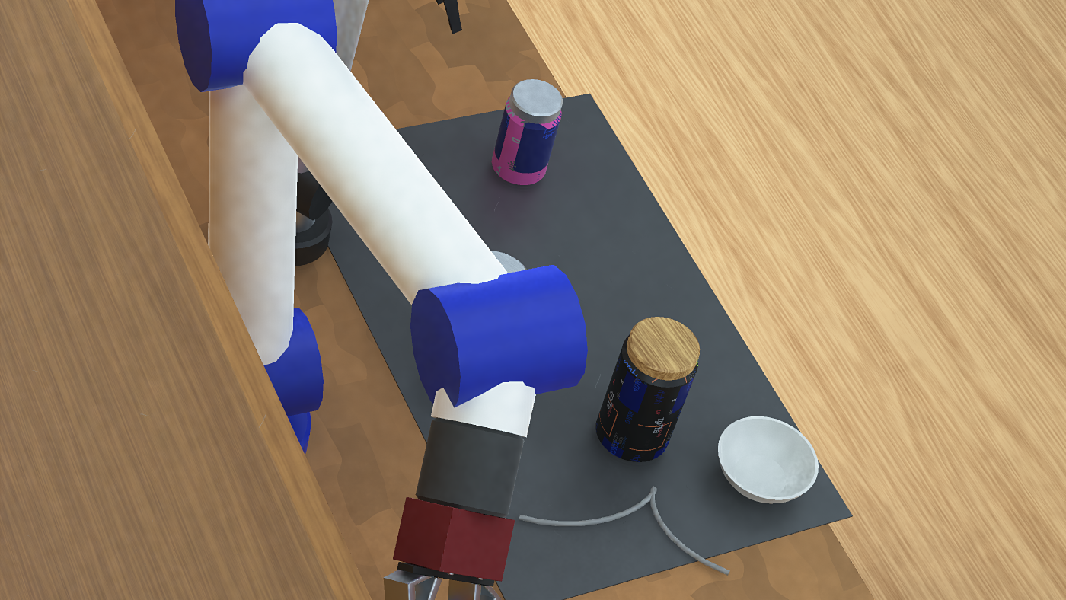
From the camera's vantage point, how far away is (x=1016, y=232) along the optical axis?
3.822 m

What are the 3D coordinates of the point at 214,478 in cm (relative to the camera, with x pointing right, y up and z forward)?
(-21.8, -12.2, 150.8)

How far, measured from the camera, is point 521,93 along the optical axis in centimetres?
230.9

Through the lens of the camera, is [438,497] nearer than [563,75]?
Yes

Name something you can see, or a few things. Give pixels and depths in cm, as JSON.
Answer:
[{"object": "bowl", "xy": [767, 459], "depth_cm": 218.5}]

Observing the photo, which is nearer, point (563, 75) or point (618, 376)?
point (618, 376)

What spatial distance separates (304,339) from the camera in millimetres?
1984

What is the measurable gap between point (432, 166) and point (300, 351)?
1.459ft

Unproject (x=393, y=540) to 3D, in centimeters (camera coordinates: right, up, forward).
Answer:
(-13.0, -22.4, 204.2)

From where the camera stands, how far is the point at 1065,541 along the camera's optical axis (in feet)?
11.112

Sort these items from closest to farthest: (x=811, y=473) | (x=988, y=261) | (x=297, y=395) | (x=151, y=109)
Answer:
1. (x=297, y=395)
2. (x=811, y=473)
3. (x=151, y=109)
4. (x=988, y=261)

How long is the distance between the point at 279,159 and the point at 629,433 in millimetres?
477

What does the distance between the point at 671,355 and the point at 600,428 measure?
131mm

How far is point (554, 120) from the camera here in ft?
7.599

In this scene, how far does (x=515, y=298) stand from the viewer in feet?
5.475

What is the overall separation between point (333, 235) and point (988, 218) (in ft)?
6.075

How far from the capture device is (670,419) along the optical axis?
211.0cm

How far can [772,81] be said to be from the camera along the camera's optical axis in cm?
396.0
